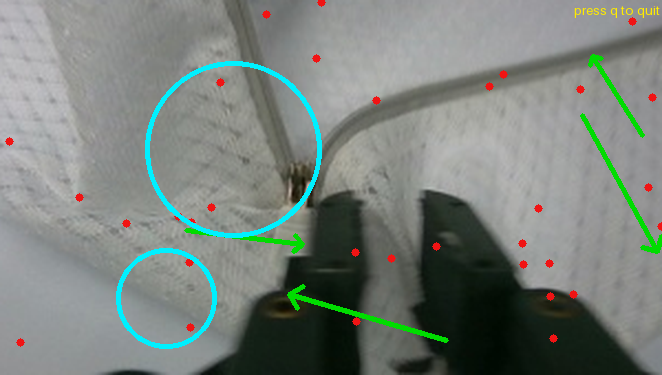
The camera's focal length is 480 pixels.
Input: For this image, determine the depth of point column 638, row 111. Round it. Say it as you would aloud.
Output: Thirteen centimetres
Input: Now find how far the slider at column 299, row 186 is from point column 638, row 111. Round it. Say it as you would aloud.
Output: Ten centimetres
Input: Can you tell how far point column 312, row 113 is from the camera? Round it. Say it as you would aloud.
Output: Fourteen centimetres
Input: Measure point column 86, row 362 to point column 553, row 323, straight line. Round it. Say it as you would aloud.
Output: Twelve centimetres
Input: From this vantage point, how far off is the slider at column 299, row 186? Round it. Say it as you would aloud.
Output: Twelve centimetres
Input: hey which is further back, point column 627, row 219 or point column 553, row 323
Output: Point column 627, row 219
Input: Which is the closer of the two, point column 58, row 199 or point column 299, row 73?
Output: Point column 58, row 199
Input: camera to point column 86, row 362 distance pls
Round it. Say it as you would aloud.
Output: Thirteen centimetres
